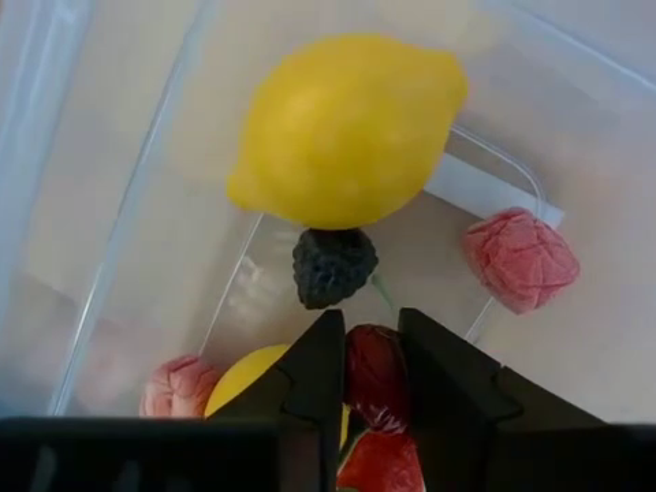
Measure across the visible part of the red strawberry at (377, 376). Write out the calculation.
Actual span: about 2.2 cm
Endpoints: (377, 325), (377, 431)
Span in the image = 431 - 325 = 106 px
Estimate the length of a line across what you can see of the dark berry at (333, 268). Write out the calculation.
Actual span: about 2.3 cm
Endpoints: (294, 269), (375, 267)
Span in the image = sqrt((375 - 294)^2 + (269 - 267)^2) = 81 px
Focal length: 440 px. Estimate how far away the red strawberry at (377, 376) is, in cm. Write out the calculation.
Distance = focal length * actual span / span in the image = 440 * 2.2 / 106 = 9.1 cm
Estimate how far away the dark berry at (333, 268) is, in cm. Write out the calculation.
Distance = focal length * actual span / span in the image = 440 * 2.3 / 81 = 12.5 cm
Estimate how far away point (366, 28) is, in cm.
12.3
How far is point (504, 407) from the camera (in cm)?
6.0
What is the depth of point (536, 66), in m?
0.122
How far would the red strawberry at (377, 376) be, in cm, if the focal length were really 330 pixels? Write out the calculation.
Distance = focal length * actual span / span in the image = 330 * 2.2 / 106 = 6.8 cm
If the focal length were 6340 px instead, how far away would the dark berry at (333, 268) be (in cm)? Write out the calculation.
Distance = focal length * actual span / span in the image = 6340 * 2.3 / 81 = 180.0 cm
